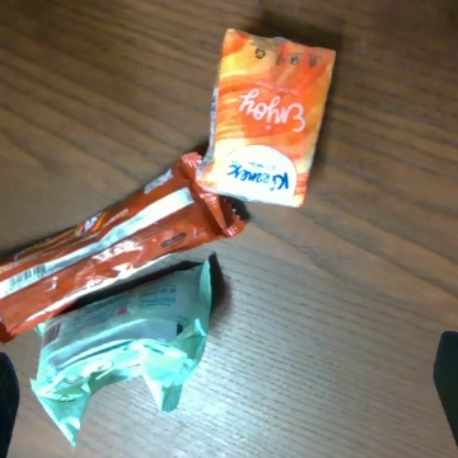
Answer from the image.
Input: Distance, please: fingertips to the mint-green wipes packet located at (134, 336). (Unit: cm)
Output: Estimated at 12 centimetres.
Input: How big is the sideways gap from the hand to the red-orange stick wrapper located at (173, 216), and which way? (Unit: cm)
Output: It comes to 2 centimetres to the left.
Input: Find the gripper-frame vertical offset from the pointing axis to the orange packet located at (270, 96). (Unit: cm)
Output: Go 5 centimetres up.
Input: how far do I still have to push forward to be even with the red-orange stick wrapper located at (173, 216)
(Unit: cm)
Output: About 13 centimetres along the axis.
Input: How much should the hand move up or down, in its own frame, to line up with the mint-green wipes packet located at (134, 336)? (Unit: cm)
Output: The gripper should go 6 centimetres down.
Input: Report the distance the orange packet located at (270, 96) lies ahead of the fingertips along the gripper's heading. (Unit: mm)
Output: About 120 millimetres along the axis.
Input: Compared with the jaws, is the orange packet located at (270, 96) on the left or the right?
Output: Right, that's it.
